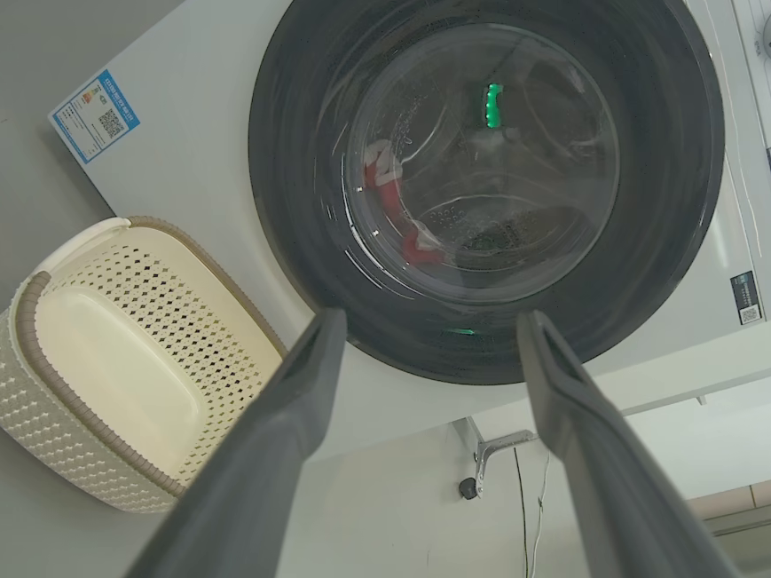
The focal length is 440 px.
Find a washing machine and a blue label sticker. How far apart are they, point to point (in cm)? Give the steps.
Washing machine: at (460, 130), depth ≈ 50.5 cm
Blue label sticker: at (97, 119), depth ≈ 47.2 cm
Difference across the image ≈ 40.8 cm
Depth difference = 50.5 - 47.2 = 3.3 cm
Distance = sqrt(difference across the image^2 + depth difference^2) = sqrt(40.8^2 + 3.3^2) = 40.9 cm
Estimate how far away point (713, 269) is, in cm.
48.5
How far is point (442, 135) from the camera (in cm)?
51.1
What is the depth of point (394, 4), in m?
0.414
